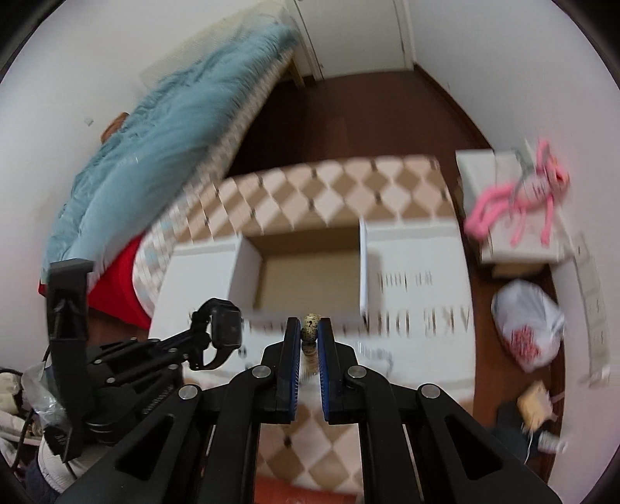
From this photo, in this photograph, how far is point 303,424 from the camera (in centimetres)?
26.4

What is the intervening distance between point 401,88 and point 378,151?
0.884 metres

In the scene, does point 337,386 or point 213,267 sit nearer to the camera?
point 337,386

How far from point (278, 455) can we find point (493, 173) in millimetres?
955

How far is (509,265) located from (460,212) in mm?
303

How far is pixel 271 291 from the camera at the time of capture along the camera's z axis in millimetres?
367

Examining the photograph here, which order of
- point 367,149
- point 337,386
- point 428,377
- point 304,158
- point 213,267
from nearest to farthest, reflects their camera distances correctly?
point 337,386 → point 428,377 → point 213,267 → point 367,149 → point 304,158

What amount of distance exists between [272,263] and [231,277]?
0.296 ft

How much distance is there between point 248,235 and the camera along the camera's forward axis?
0.347m

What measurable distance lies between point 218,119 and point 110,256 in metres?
0.504

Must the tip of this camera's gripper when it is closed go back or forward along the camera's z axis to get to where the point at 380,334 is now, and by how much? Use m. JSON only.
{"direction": "forward", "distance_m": 0.165}

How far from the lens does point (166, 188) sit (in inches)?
19.97

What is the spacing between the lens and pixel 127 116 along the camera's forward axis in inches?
50.72

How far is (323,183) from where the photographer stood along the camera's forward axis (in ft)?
1.452

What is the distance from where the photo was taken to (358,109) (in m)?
1.315

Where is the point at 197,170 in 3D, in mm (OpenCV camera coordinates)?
(-319, -268, 602)

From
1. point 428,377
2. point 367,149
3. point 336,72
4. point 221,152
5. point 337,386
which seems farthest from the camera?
point 336,72

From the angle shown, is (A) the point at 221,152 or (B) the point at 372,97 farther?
(B) the point at 372,97

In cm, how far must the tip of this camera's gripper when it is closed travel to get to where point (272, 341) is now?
22.2

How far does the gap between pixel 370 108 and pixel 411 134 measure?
40.9cm

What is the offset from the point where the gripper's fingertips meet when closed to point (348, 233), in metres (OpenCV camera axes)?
(0.053, -0.078, 0.191)

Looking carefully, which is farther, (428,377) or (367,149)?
(367,149)

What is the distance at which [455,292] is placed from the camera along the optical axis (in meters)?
0.286

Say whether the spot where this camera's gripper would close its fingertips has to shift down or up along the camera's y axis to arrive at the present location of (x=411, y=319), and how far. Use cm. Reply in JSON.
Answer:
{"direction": "down", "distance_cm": 3.7}

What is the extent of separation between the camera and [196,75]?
3.919 ft

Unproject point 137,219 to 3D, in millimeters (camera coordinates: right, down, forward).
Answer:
(-409, -106, 459)

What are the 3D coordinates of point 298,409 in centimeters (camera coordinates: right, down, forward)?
(-1.2, 19.4, 27.5)
